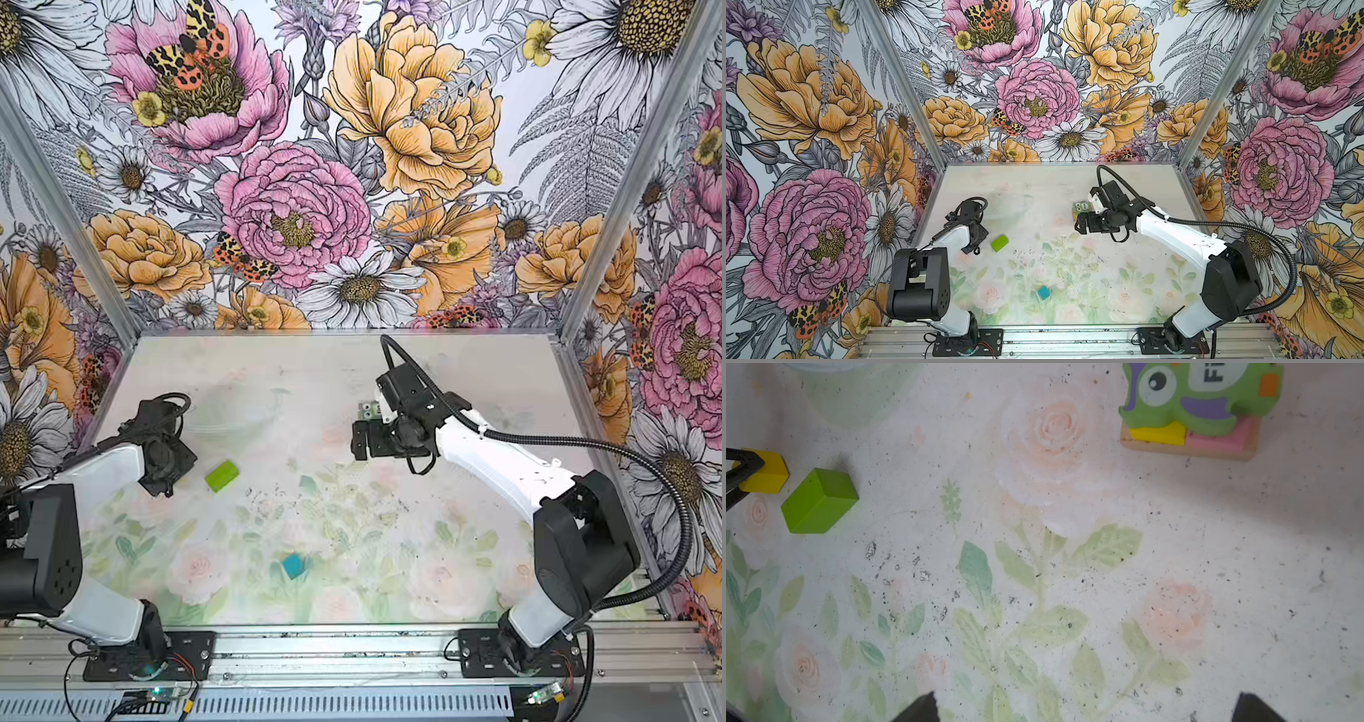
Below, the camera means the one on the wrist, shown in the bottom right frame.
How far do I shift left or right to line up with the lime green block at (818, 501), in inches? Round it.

9 inches to the left, approximately.

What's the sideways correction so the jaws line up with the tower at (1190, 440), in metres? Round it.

Close to 0.06 metres to the right.

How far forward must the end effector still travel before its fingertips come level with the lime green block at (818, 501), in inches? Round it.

Still 8 inches.

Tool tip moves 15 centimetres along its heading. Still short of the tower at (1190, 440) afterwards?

no

